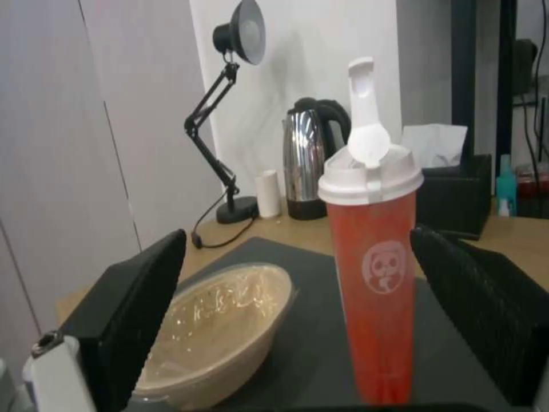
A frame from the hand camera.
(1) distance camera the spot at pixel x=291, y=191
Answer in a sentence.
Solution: The spot at pixel x=291, y=191 sits 77.3 centimetres from the camera.
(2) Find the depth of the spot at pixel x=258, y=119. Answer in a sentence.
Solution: In camera coordinates, the spot at pixel x=258, y=119 has a depth of 103.9 centimetres.
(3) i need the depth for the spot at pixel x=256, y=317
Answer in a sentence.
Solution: The spot at pixel x=256, y=317 has a depth from the camera of 38.2 centimetres.
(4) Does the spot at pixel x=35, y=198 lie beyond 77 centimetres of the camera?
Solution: Yep.
